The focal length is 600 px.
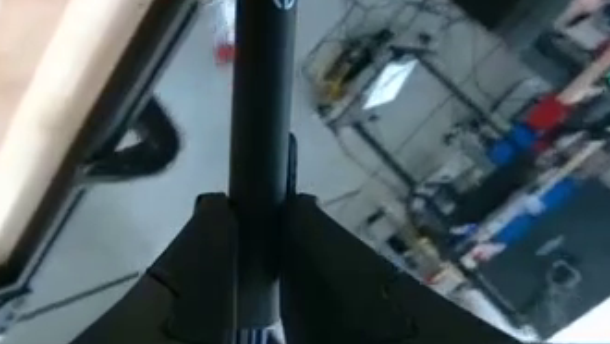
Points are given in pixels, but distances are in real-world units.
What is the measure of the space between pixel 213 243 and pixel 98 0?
9.94 inches

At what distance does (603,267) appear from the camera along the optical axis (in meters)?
2.839

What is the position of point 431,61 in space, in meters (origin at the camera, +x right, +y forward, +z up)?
(0.649, 3.247, 0.581)

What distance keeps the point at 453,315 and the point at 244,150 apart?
1.65 inches

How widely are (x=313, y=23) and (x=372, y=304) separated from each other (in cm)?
242.7

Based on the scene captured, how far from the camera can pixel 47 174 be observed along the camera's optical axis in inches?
14.82

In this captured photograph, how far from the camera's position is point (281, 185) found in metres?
0.099

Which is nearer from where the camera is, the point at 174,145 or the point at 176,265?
the point at 176,265

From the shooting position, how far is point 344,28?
2.658 meters

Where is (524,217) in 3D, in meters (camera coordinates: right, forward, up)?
(0.990, 2.967, -0.202)

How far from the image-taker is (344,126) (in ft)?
10.815

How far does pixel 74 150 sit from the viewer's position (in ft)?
1.227

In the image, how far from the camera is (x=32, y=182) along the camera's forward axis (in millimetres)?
371

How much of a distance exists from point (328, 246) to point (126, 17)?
275 millimetres

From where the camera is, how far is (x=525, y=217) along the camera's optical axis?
9.718 ft

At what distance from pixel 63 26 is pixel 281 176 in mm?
239

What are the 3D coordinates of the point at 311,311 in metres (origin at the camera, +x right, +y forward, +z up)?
(0.000, 0.081, -0.018)

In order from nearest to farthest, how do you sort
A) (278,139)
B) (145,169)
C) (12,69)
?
1. (278,139)
2. (12,69)
3. (145,169)

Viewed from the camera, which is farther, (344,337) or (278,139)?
(278,139)

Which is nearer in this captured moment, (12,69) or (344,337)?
(344,337)

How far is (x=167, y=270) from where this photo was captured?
7.4 cm

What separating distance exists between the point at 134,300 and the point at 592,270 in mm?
3092

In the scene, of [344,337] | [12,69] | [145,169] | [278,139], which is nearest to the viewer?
[344,337]
